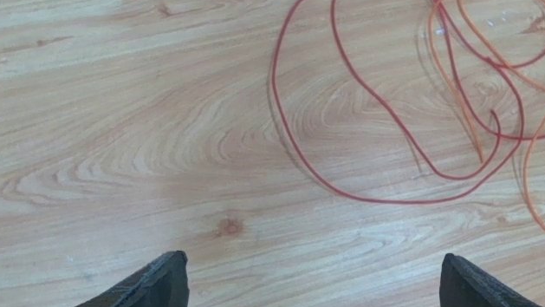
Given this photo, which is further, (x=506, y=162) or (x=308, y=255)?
(x=506, y=162)

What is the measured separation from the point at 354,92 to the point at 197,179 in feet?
0.388

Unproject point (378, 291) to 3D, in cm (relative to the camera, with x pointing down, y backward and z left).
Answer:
(9.1, -35.9, -7.0)

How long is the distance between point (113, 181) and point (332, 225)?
0.138 meters

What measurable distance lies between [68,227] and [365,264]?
0.185m

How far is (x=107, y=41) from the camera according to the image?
0.360 m

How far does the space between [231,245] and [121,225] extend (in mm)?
67

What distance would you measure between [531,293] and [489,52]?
172 mm

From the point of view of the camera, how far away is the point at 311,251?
1.172 ft

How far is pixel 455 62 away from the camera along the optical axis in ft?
1.275

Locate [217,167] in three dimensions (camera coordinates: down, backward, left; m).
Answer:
(0.010, -0.357, 0.034)

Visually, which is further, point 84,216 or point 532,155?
point 532,155

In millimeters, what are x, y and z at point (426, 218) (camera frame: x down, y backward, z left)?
(44, -370, -104)

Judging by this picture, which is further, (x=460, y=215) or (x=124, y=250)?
(x=460, y=215)

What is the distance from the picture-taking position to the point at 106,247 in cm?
34.2

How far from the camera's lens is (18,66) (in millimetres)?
351

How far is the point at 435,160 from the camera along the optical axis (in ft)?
1.236

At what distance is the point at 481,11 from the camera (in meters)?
0.396

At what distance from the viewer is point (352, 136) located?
0.371 meters

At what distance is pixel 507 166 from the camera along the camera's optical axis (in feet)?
1.257
